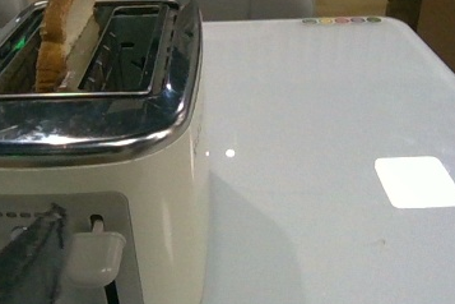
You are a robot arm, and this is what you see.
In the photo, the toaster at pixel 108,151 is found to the left of the gripper.
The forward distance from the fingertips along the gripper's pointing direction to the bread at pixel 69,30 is 23.4 centimetres.
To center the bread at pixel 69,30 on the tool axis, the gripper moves 10.1 centimetres to the left and 5.7 centimetres down.
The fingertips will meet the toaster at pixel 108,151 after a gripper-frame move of 5.8 centimetres to the left, 7.7 centimetres down and 12.7 centimetres forward.
